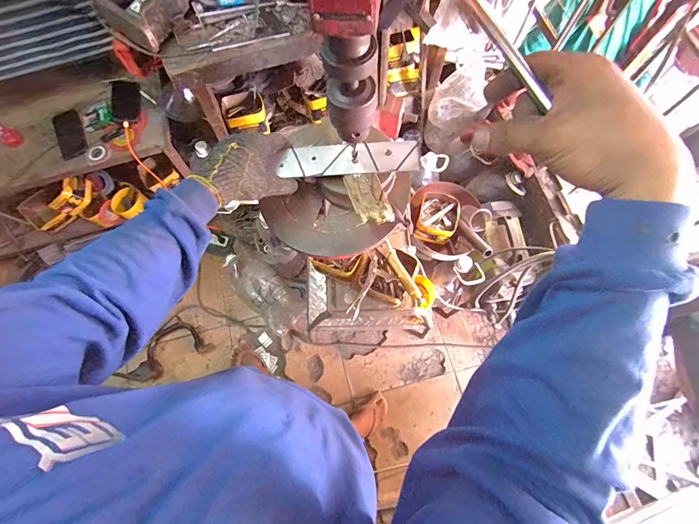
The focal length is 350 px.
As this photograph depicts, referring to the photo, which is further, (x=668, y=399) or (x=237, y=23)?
(x=668, y=399)

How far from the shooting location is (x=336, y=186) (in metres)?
0.512

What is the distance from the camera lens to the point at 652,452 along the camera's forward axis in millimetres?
1233

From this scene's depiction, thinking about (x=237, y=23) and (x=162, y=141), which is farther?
(x=162, y=141)

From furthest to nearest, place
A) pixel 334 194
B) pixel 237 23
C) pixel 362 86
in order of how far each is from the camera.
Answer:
pixel 237 23 > pixel 334 194 > pixel 362 86

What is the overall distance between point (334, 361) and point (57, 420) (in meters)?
1.152

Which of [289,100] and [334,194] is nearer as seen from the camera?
[334,194]

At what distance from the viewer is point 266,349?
136.2 cm

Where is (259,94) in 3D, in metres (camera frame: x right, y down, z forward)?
(-0.277, -0.519, 1.091)

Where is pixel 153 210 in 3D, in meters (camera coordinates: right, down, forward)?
(-0.227, -0.060, 0.409)

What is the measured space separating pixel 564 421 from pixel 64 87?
1.528 metres

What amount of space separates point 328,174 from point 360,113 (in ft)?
0.443

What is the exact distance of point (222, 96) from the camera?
108.7 cm

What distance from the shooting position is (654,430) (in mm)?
1312

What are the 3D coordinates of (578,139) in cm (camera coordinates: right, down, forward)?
(13.8, -7.4, 21.2)

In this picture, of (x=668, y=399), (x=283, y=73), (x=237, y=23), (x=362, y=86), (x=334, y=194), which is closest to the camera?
(x=362, y=86)

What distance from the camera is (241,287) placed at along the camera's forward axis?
4.197 feet

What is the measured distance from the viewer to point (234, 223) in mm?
1405

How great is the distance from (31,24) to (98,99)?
0.756 ft

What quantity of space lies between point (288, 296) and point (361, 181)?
2.623ft

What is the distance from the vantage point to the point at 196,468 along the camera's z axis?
240 millimetres

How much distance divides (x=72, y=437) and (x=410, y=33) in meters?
1.166

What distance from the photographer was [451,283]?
1.132 metres
